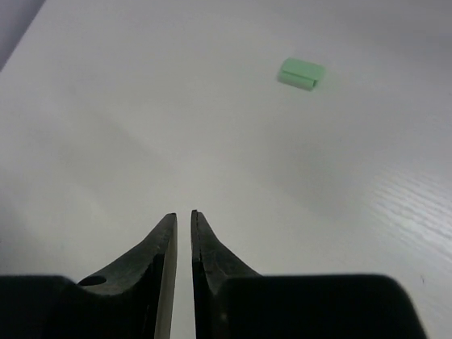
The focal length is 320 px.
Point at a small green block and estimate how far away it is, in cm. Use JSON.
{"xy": [299, 73], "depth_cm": 31.5}
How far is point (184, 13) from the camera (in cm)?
41.4
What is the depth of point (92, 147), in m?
0.43
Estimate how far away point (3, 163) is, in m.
0.50
